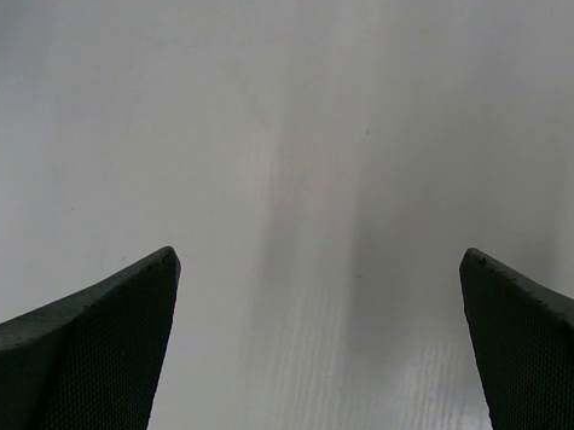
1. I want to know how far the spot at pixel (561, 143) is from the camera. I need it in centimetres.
The spot at pixel (561, 143) sits about 22 centimetres away.
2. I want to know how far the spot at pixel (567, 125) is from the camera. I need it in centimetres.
The spot at pixel (567, 125) sits about 22 centimetres away.
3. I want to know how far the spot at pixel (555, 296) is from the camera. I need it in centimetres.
The spot at pixel (555, 296) sits about 9 centimetres away.
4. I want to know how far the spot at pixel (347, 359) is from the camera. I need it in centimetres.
The spot at pixel (347, 359) sits about 23 centimetres away.
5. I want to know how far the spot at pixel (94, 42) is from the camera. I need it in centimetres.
The spot at pixel (94, 42) sits about 39 centimetres away.
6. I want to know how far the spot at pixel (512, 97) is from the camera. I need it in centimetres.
The spot at pixel (512, 97) sits about 23 centimetres away.
